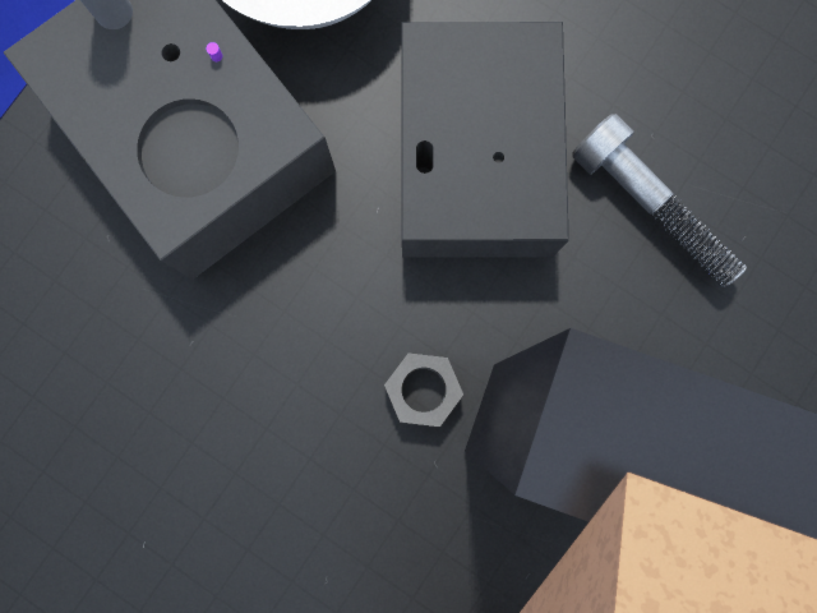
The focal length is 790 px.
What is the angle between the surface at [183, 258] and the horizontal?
90 deg.
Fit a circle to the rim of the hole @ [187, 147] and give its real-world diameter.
4 centimetres.
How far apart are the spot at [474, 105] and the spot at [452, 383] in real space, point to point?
10 centimetres.
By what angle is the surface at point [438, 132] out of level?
0 deg.
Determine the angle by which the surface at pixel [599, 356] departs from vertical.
90 deg.
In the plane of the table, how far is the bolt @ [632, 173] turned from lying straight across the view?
47 deg.
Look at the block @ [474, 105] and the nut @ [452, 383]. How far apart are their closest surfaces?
4 centimetres.
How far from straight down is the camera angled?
7 deg.
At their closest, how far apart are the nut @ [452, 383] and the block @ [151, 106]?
8 centimetres.
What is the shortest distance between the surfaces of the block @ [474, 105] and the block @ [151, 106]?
3 centimetres.
